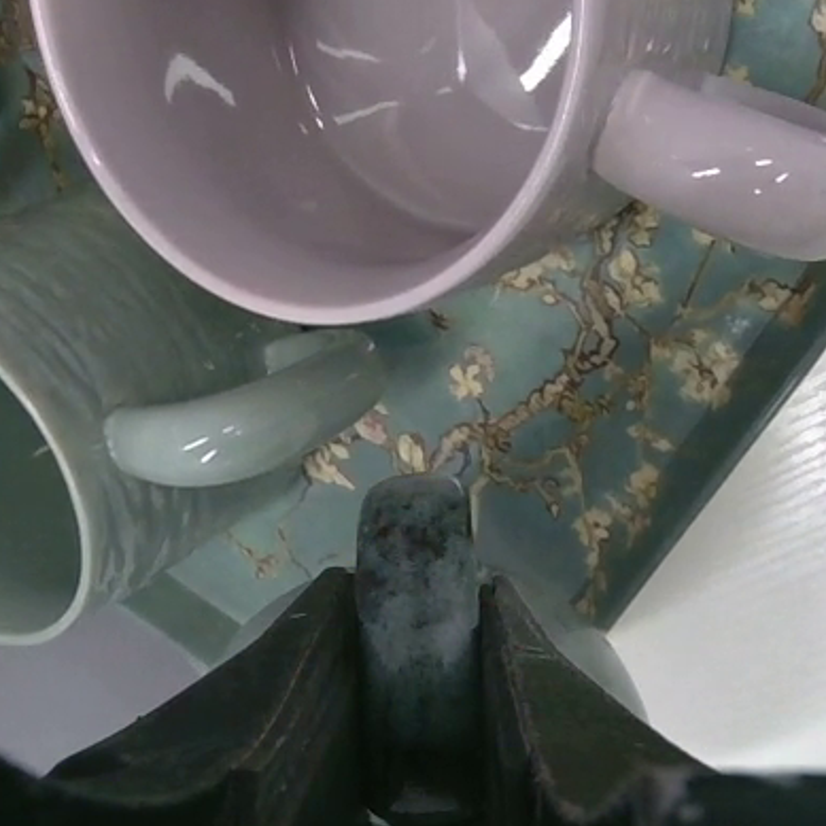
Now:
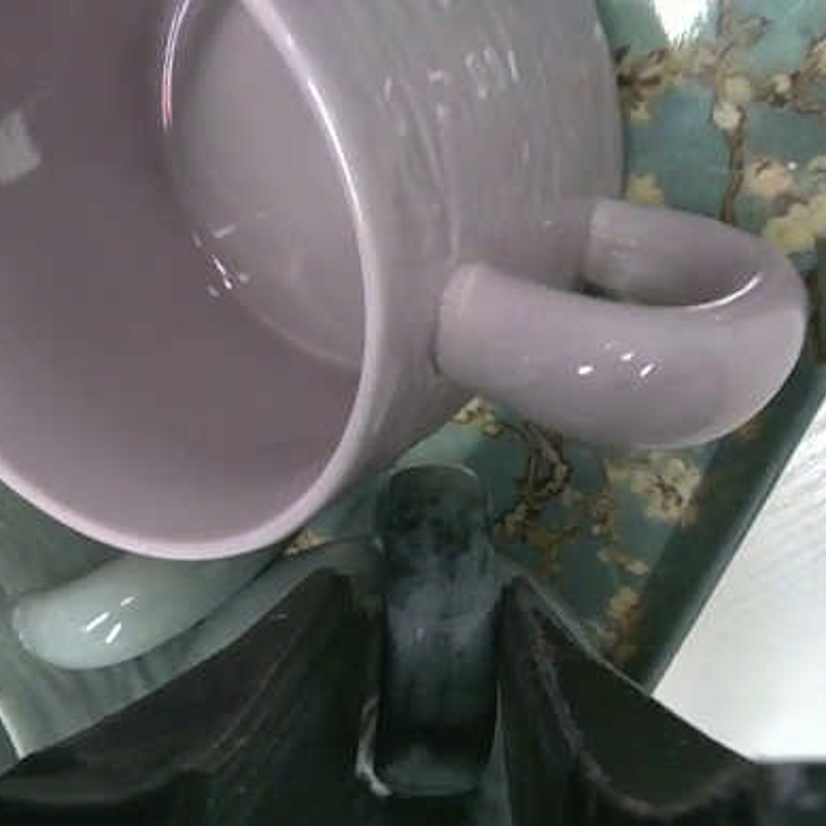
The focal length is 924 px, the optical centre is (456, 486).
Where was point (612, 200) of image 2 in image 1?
[717, 77]
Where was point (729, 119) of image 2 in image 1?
[825, 23]
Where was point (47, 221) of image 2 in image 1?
[193, 15]
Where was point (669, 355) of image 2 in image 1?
[801, 167]
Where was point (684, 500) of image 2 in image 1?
[719, 382]
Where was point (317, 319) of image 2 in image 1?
[399, 173]
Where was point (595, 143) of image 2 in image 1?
[715, 18]
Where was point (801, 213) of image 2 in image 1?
out of view
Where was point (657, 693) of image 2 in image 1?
[657, 572]
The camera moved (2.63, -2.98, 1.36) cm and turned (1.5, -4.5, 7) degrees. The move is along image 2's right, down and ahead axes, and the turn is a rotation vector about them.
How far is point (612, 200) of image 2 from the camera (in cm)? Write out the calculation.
Match in image 1: (717, 77)
Lens distortion: small
Without the rotation = (717, 77) rotated by (-1.5, 4.5, -7) degrees = (742, 63)
Disparity in y = 63 - 200 = -137 px
Pixels from centre = 63 - 486 = -423 px
Depth = (focal length × move down - pixels from centre × move ahead) / disparity = (924 × (-2.98) - (-423) × 1.36) / (-137) = (-2753.52 - (-575.28)) / (-137) = -2178.24 / (-137) = 15.9 cm
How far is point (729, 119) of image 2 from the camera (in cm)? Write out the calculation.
Match in image 1: (825, 23)
Lens distortion: small
Without the rotation = (825, 23) rotated by (-1.5, 4.5, -7) degrees = (846, -8)
Disparity in y = -8 - 119 = -127 px
Pixels from centre = -8 - 486 = -494 px
Depth = (focal length × move down - pixels from centre × move ahead) / disparity = (924 × (-2.98) - (-494) × 1.36) / (-127) = (-2753.52 - (-671.84)) / (-127) = -2081.68 / (-127) = 16.4 cm
